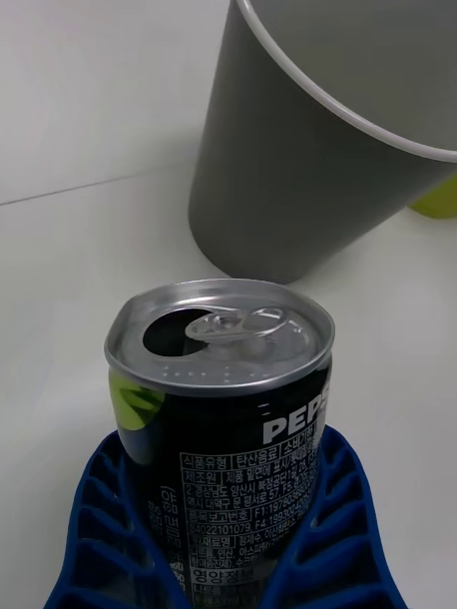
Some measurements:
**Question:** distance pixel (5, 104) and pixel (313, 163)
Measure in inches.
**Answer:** approx. 13.5 inches

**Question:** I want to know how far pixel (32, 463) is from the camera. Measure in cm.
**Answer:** approx. 29.6 centimeters

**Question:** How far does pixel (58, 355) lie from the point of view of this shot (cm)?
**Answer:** approx. 32.7 centimeters

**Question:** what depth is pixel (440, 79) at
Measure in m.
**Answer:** approx. 0.311 meters

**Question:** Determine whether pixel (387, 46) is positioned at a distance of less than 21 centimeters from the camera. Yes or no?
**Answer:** no

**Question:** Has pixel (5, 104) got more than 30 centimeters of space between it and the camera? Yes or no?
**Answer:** yes

